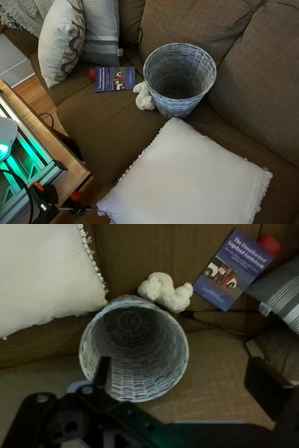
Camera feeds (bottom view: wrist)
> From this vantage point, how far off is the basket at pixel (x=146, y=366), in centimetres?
80.9
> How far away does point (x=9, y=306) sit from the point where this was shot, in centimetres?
62.9
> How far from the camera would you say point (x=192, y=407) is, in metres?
0.720
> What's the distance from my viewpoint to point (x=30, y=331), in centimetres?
80.2
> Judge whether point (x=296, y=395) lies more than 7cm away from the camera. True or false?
True
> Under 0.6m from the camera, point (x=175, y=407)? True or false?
False
